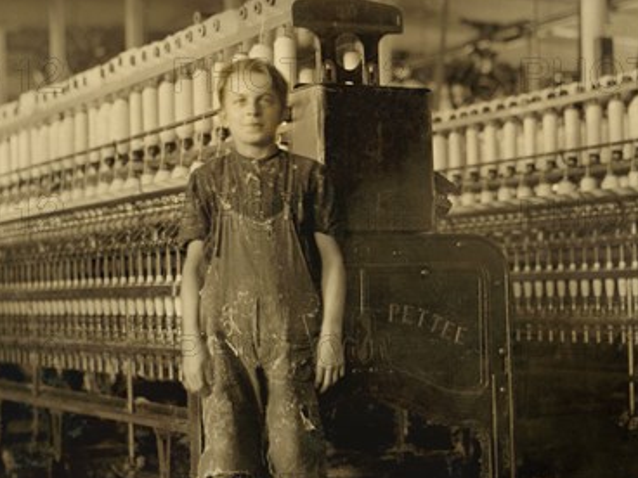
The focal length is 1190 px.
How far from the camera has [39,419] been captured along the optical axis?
6705 millimetres

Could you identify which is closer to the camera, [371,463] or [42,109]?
[371,463]

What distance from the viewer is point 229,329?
3.90 metres

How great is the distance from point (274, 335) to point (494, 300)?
1.09 m

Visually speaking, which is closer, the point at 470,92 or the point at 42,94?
the point at 42,94

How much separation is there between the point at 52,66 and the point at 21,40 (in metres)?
4.96

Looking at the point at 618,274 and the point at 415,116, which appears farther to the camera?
the point at 618,274

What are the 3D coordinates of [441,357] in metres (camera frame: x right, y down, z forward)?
(0.46, 0.45, 4.48)

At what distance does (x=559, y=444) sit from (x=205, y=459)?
3.39 meters

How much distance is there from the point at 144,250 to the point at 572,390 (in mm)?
2721

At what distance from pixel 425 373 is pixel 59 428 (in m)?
2.33

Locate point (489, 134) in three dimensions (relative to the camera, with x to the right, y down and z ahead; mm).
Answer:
(1008, -619, 7061)

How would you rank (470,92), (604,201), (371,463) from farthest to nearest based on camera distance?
(470,92), (604,201), (371,463)

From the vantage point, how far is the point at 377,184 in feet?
14.4

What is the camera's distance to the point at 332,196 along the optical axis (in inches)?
156

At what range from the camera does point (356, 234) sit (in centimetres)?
435

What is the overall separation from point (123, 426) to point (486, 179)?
2.58 metres

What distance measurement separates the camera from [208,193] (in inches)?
154

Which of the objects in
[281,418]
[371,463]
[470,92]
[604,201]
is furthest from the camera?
[470,92]

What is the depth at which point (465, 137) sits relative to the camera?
734 centimetres

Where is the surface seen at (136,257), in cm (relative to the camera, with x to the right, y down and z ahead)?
(-81, 8, 528)

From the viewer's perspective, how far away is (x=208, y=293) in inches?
154

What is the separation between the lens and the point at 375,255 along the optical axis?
435 centimetres
